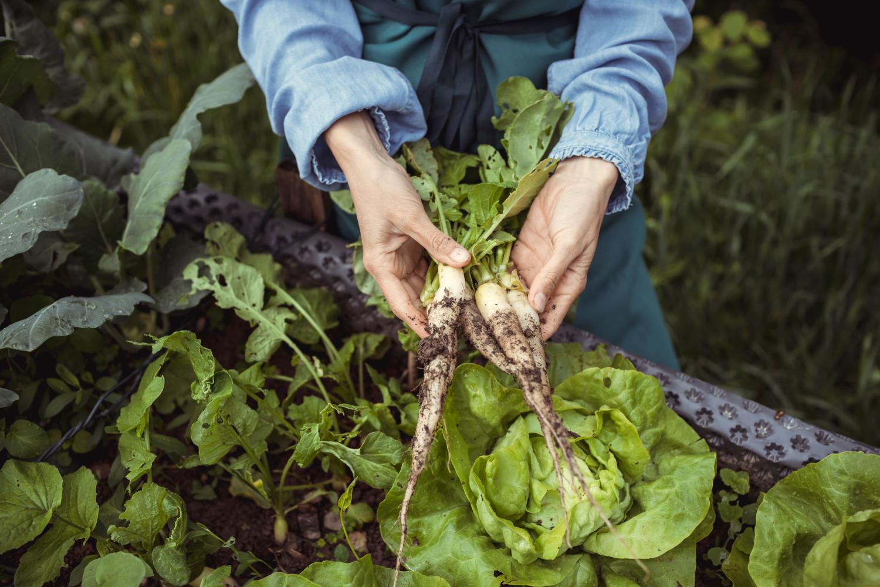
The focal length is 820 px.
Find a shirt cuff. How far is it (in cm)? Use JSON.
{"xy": [348, 100], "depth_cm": 63.1}
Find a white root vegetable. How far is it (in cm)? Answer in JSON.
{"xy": [537, 385], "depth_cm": 58.2}
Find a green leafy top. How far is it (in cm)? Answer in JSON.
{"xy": [484, 183], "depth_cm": 64.9}
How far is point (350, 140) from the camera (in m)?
0.640
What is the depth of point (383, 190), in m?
0.621
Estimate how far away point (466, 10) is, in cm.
68.1
